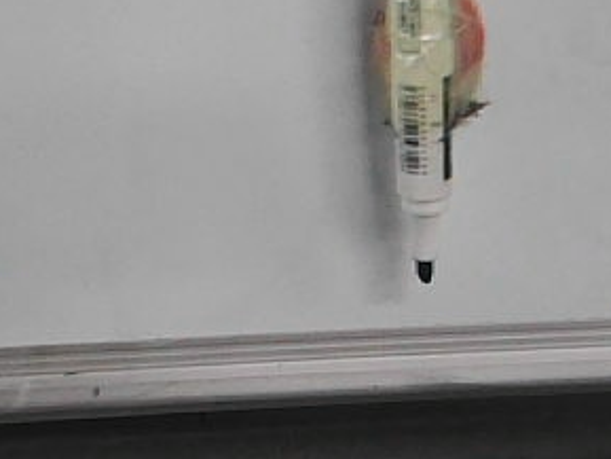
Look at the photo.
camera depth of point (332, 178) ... 288 mm
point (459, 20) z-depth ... 262 mm
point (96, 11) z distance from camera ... 266 mm
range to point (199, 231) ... 288 mm
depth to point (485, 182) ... 293 mm
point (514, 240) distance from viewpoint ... 301 mm
